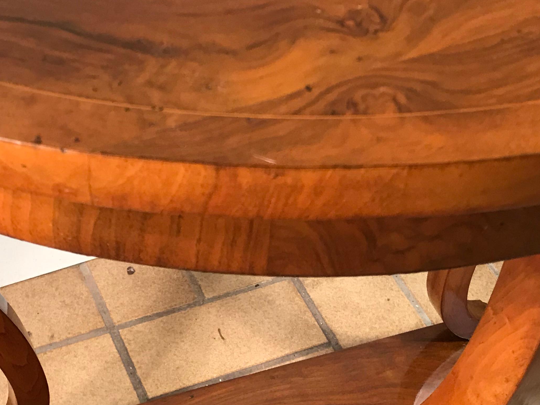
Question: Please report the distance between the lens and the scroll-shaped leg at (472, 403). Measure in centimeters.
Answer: 91.4 centimeters

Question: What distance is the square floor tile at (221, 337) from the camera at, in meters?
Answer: 1.476 meters

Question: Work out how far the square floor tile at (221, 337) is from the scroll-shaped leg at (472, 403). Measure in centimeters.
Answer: 59.3 centimeters

